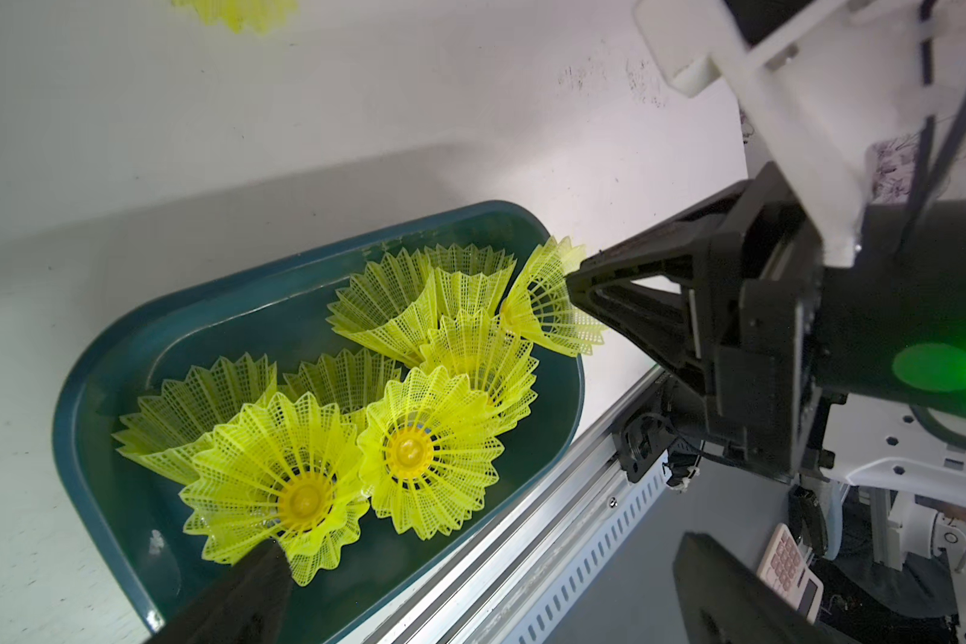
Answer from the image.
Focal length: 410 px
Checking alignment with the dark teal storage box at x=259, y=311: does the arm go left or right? left
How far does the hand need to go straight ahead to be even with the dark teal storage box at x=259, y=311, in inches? 5.3
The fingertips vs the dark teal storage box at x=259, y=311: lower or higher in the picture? lower
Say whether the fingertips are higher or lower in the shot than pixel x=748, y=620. higher
